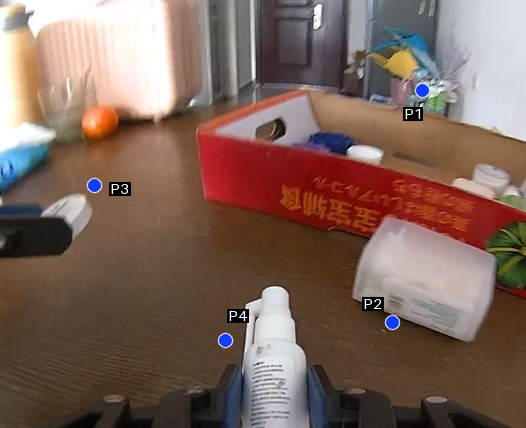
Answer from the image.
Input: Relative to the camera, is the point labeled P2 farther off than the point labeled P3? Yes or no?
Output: No.
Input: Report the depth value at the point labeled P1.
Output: Around 74.5 inches.
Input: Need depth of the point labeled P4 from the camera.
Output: Estimated at 8.5 inches.
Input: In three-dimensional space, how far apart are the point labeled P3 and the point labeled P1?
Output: 76.3 inches
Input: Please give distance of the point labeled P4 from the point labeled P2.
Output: Looks like 4.2 inches.
